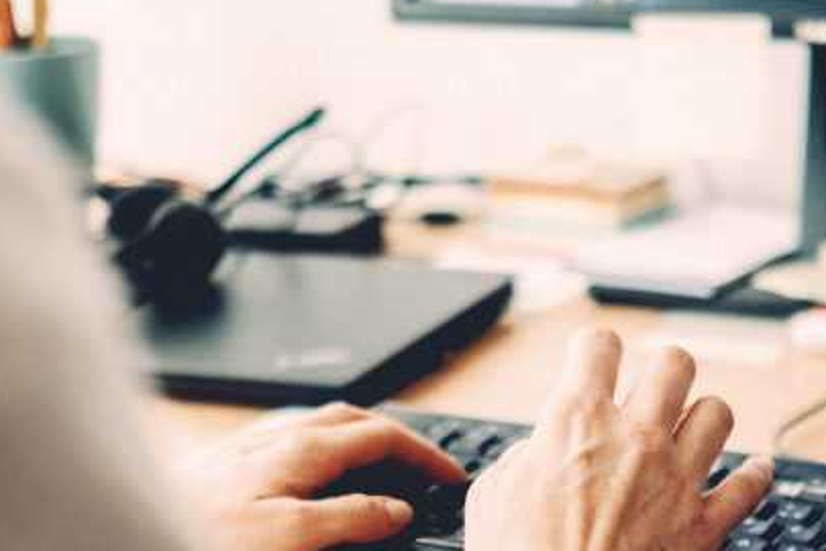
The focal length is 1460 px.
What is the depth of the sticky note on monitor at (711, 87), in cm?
103.4
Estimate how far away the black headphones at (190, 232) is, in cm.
98.6
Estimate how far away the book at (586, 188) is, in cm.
117.4
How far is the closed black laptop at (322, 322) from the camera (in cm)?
91.4
